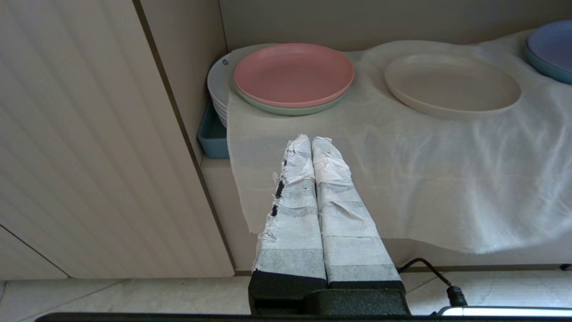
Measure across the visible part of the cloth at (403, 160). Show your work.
Physical size: about 37.5 cm
Edges: (394, 41), (409, 238)
Size in pixels = sqrt((409 - 394)^2 + (238 - 41)^2) = 198 px
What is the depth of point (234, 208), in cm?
53.1
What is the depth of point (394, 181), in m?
0.458
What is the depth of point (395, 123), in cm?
43.7
